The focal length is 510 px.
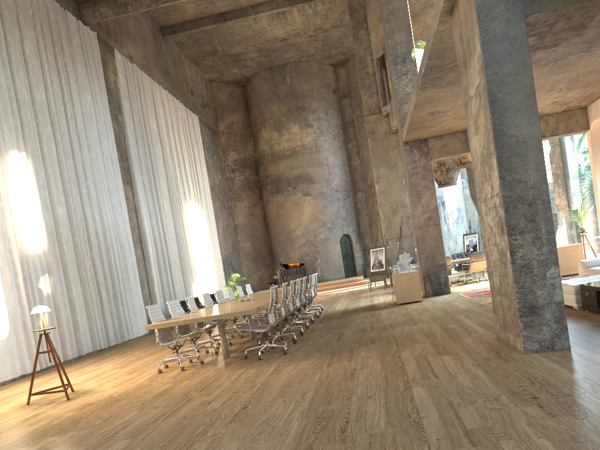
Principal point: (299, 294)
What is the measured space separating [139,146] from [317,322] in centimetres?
913

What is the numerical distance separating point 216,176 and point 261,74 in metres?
6.11

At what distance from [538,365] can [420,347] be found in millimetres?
1876

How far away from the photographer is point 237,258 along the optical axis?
26.7 m

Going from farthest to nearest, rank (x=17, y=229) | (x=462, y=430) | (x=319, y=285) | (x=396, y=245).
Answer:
(x=396, y=245)
(x=319, y=285)
(x=17, y=229)
(x=462, y=430)

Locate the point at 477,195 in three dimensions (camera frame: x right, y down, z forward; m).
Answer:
(2.12, -1.18, 6.14)

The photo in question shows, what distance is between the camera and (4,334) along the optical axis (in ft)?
30.3

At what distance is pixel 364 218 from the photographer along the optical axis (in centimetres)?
2801

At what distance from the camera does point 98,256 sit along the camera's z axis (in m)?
12.8

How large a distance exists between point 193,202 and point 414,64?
11025 millimetres

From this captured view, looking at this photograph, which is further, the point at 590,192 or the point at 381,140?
the point at 590,192

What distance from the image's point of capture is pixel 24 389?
8325 mm

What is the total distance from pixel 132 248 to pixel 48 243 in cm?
401

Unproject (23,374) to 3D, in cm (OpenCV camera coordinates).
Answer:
(-525, 152, 978)

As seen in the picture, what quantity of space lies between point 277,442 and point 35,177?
9.51 m

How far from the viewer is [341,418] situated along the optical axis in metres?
4.03

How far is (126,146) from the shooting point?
1566 centimetres

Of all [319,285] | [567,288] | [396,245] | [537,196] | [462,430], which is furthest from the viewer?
[396,245]

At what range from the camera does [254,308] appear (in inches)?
285

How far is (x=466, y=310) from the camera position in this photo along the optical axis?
360 inches

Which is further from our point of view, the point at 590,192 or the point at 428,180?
the point at 590,192

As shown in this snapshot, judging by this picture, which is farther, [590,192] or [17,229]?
[590,192]

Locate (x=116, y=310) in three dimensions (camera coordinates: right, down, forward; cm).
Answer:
(-474, 40, 1332)
